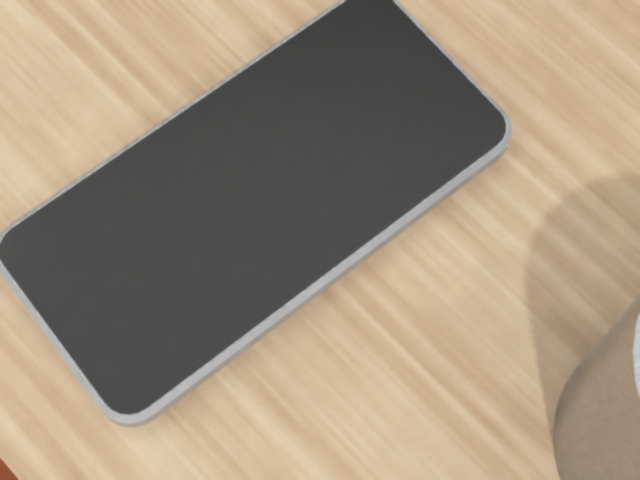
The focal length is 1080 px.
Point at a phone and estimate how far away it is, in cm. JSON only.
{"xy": [249, 204], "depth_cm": 30.6}
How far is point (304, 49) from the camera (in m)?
0.324
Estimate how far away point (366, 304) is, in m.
0.304
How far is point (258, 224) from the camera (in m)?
0.303
